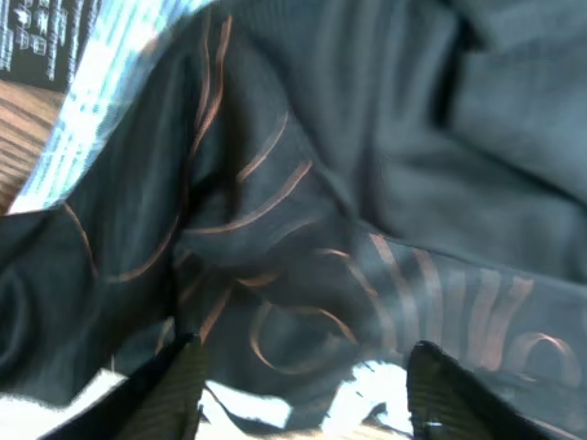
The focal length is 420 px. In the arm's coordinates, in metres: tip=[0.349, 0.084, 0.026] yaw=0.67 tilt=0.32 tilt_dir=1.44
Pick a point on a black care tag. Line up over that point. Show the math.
Black care tag: pixel (16, 18)
Spot straight below the gripper: (279, 293)
Offset right in the image ≈ -0.061 m
Offset up in the image ≈ 0.075 m
Image right, in the arm's axes = (cos(yaw), sin(yaw)) = (cos(0.67), sin(0.67)) = (0.784, 0.621)
Image up, in the arm's axes = (-sin(yaw), cos(yaw)) = (-0.621, 0.784)
Move = offset right * image right + offset up * image up = -0.061 * (0.784, 0.621) + 0.075 * (-0.621, 0.784) = (-0.094, 0.021) m
New position = tip + move = (0.349, 0.084) + (-0.094, 0.021) = (0.255, 0.105) m
Length of the move = sqrt((-0.094)^2 + 0.021^2) = 0.096 m
Already lined up (within 0.02 m)? 0.096 >= 0.02, so no
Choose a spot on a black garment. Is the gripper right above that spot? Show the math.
Black garment: pixel (409, 159)
Spot straight below the gripper: (279, 293)
Offset right in the image ≈ 0.039 m
Offset up in the image ≈ 0.040 m
Image right, in the arm's axes = (cos(yaw), sin(yaw)) = (cos(0.67), sin(0.67)) = (0.784, 0.621)
Image up, in the arm's axes = (-sin(yaw), cos(yaw)) = (-0.621, 0.784)
Move = offset right * image right + offset up * image up = 0.039 * (0.784, 0.621) + 0.040 * (-0.621, 0.784) = (0.006, 0.056) m
New position = tip + move = (0.349, 0.084) + (0.006, 0.056) = (0.355, 0.140) m
Length of the move = sqrt(0.006^2 + 0.056^2) = 0.056 m
Lined up (within 0.02 m)? 0.056 >= 0.02, so no
